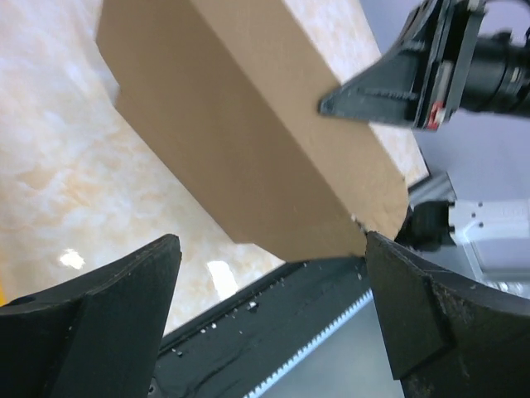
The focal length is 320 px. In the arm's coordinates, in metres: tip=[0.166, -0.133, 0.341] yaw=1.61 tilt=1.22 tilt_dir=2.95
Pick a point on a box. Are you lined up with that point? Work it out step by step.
Box: at (224, 80)
Spot straight below the gripper: (143, 274)
Error right in the image ~ 0.008 m
Error up in the image ~ 0.146 m
Image right, in the arm's axes = (cos(yaw), sin(yaw)) = (cos(1.61), sin(1.61)) = (-0.039, 0.999)
Image up, in the arm's axes = (-sin(yaw), cos(yaw)) = (-0.999, -0.039)
Move = error right * image right + error up * image up = 0.008 * (-0.039, 0.999) + 0.146 * (-0.999, -0.039) = (-0.146, 0.002) m
Target = tip + move = (0.166, -0.133) + (-0.146, 0.002) = (0.020, -0.131) m
Distance to move = sqrt((-0.146)**2 + 0.002**2) = 0.146 m
Lined up (within 0.02 m)? 0.146 >= 0.02, so no
